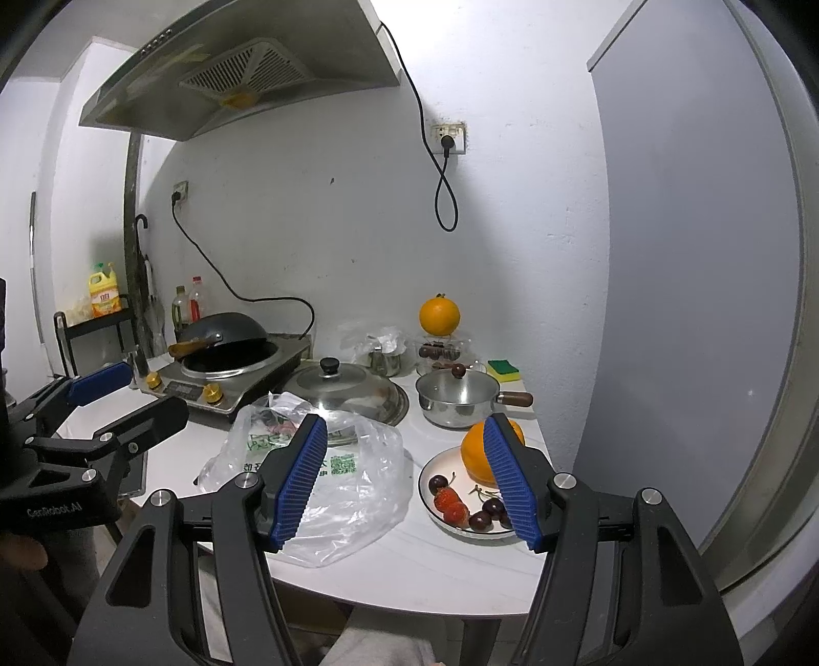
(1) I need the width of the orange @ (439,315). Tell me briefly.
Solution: Maybe 91mm.
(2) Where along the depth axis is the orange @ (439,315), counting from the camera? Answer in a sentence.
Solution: It's roughly 701mm from the lens.
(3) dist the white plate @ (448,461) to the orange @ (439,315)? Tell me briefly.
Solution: Straight line: 342mm.
